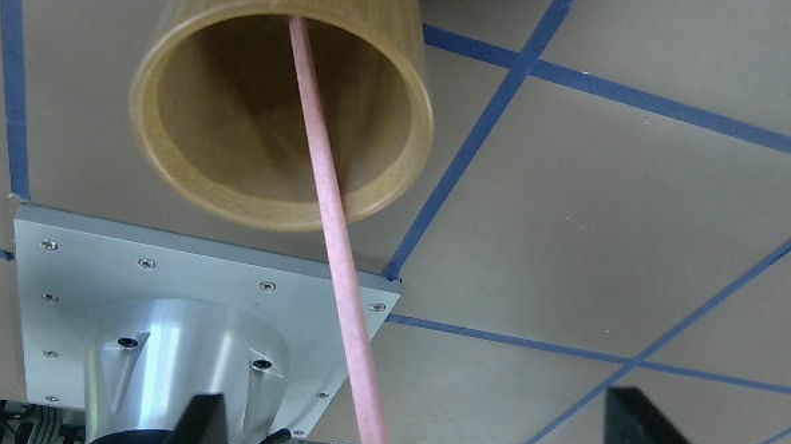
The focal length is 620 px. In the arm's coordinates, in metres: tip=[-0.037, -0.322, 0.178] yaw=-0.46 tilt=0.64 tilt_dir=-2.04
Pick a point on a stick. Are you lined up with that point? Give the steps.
Stick: at (337, 261)
Going straight down, the gripper lands at: (391, 45)
Error right in the image ≈ -0.019 m
Error up in the image ≈ 0.021 m, ignoring height (the point only appears below the landing spot because of the viewpoint)
Image right, in the arm's axes = (cos(yaw), sin(yaw)) = (cos(-0.46), sin(-0.46)) = (0.896, -0.444)
Image up, in the arm's axes = (-sin(yaw), cos(yaw)) = (0.444, 0.896)
Move = error right * image right + error up * image up = -0.019 * (0.896, -0.444) + 0.021 * (0.444, 0.896) = (-0.008, 0.027) m
New position = tip + move = (-0.037, -0.322) + (-0.008, 0.027) = (-0.045, -0.295) m
Length of the move = sqrt((-0.008)^2 + 0.027^2) = 0.028 m
Lined up (within 0.02 m)? 0.028 >= 0.02, so no
